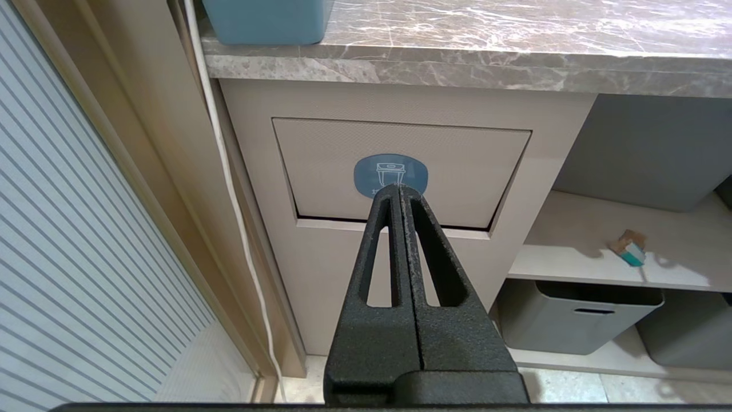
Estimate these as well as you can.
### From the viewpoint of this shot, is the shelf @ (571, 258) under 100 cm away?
yes

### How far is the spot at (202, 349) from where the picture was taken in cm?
58.9

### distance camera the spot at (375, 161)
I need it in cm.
47.9

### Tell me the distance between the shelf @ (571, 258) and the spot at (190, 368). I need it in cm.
66.7

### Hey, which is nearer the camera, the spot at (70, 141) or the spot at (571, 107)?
spot at (70, 141)

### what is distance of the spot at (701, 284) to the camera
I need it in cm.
64.0

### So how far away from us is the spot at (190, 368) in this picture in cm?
55.1

